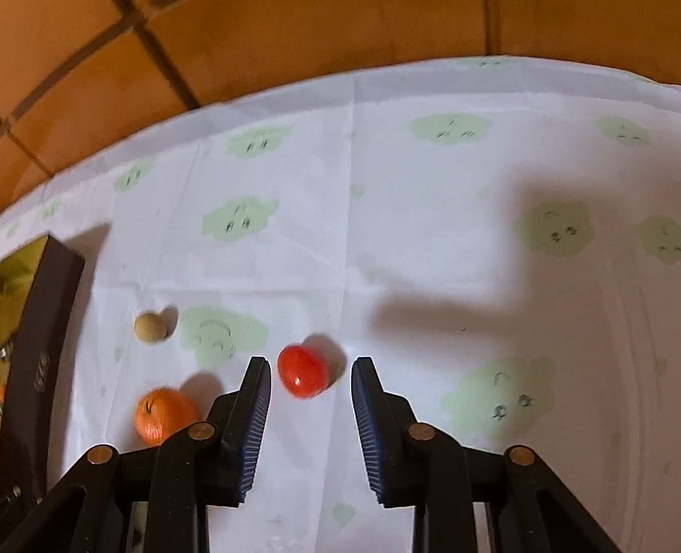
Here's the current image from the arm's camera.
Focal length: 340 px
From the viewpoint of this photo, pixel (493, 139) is 0.24 meters away.
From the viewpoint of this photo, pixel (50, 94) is 0.32 meters away.
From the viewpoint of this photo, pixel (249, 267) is 0.24 meters away.
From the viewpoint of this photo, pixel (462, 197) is 0.22 meters away.
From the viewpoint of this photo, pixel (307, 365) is 0.17 meters away.
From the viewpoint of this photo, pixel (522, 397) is 0.16 meters away.
